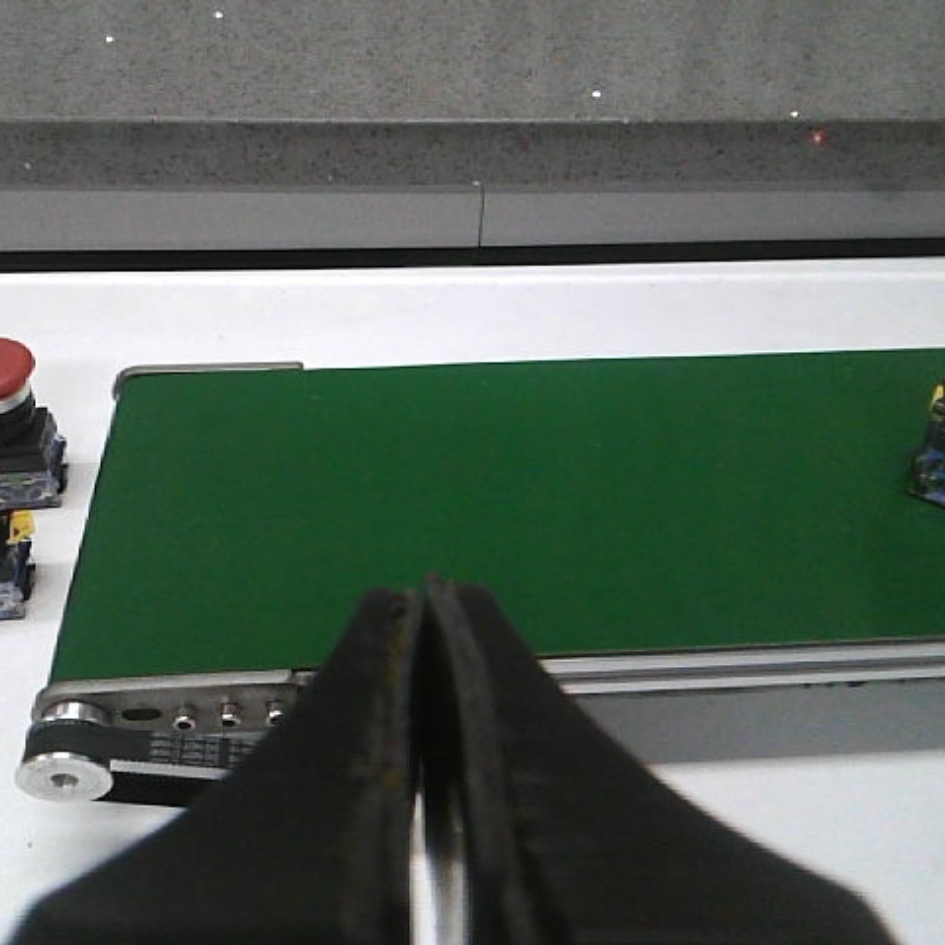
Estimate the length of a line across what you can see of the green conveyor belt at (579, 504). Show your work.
Real size ≈ 30.2 cm
Edges: (88, 528), (902, 489)
Apparent size = √((902 - 88)² + (528 - 489)²) = 815 px
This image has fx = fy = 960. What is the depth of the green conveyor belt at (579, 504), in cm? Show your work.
Depth = focal length × real size / apparent size = 960 × 30.2 / 815 = 35.6 cm
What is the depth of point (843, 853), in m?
0.33
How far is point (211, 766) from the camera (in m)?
0.29
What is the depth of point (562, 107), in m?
0.54
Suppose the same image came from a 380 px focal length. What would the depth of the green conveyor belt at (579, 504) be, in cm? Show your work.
Depth = focal length × real size / apparent size = 380 × 30.2 / 815 = 14.1 cm
